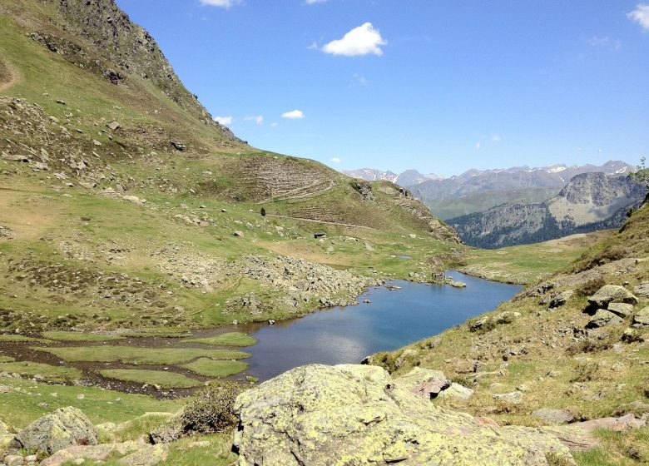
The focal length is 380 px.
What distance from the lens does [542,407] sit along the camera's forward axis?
21969 mm

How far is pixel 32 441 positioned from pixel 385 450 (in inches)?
784

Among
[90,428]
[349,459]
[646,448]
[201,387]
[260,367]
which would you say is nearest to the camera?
[349,459]

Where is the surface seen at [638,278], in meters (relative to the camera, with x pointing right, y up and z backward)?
(29.42, -4.25, -35.19)

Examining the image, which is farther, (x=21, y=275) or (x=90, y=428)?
(x=21, y=275)

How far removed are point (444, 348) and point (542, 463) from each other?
29.5 m

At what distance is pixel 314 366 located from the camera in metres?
16.0

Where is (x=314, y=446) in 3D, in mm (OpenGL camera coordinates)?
(-340, -6977, -12281)

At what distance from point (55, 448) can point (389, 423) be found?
18.9 m

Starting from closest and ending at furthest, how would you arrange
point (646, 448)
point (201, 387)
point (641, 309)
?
point (646, 448)
point (641, 309)
point (201, 387)

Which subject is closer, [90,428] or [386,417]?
[386,417]

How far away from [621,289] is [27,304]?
90.4 metres

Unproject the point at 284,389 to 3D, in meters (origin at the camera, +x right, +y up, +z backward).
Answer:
(-1.56, -6.20, -14.86)

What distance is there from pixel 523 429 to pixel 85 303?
273 ft

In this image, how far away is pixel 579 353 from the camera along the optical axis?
97.5ft

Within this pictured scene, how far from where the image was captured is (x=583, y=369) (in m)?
25.7

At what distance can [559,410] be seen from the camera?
20141 mm

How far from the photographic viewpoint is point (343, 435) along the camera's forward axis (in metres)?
12.5

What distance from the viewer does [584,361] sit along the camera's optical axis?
27297mm

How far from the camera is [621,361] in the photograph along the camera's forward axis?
25.2m

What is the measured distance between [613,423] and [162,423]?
22.2 m

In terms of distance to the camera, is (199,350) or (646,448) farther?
(199,350)

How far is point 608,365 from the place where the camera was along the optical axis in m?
25.0
